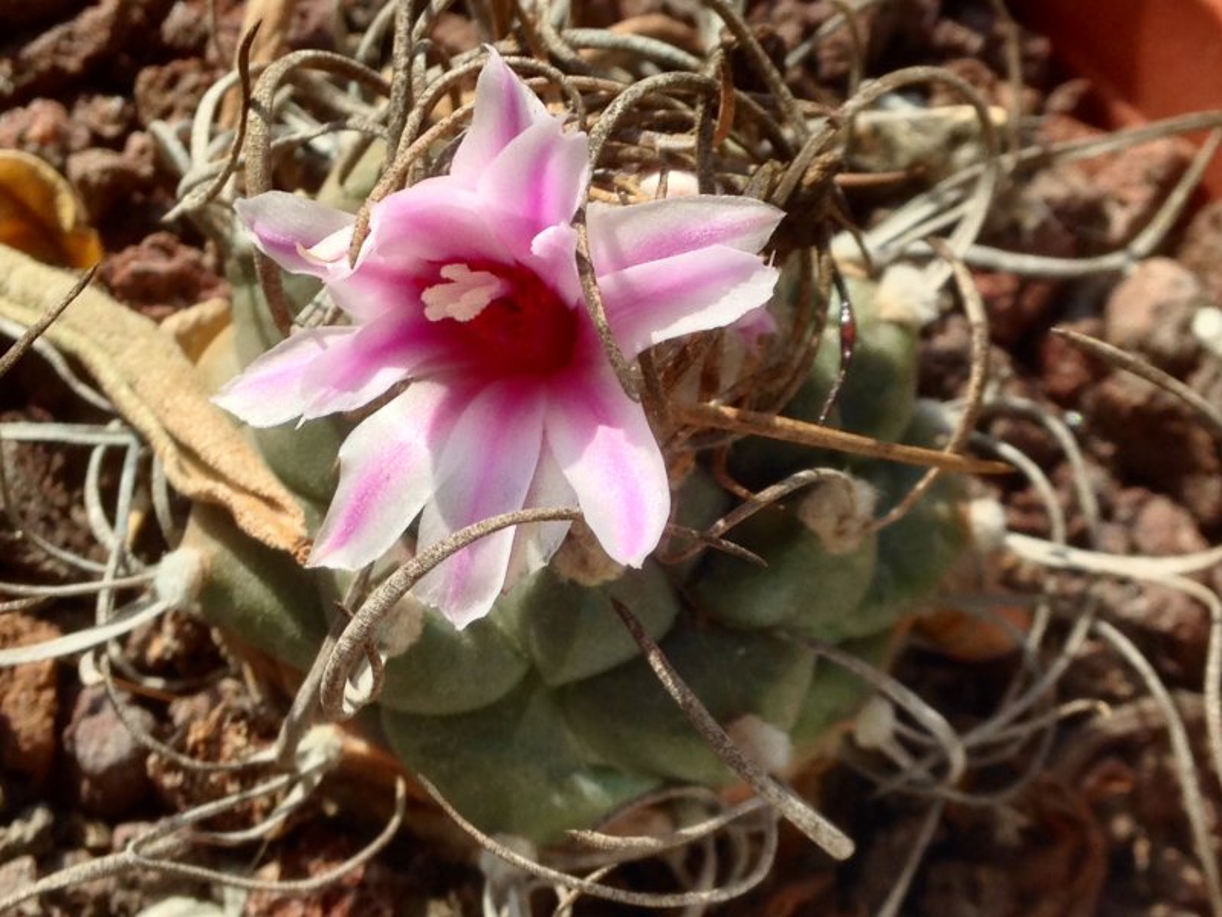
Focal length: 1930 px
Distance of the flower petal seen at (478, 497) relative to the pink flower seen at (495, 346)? The distance is about 0.3 in.
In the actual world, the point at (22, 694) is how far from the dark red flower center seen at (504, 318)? Around 1.8 in.
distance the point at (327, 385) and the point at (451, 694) Close to 0.9 in.
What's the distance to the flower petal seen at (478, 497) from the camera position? Somewhere near 3.2 in.
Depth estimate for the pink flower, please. Close to 3.4 in.
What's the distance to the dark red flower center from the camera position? It's roughly 3.4 in from the lens.
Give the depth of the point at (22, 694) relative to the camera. 4.5 in.
